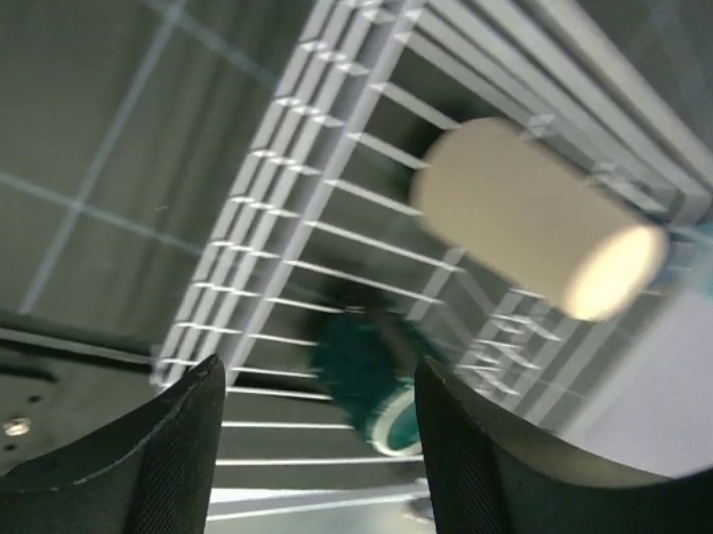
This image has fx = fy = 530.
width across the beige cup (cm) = 7
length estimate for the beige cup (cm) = 15
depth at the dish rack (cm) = 31
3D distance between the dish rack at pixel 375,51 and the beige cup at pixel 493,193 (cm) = 11
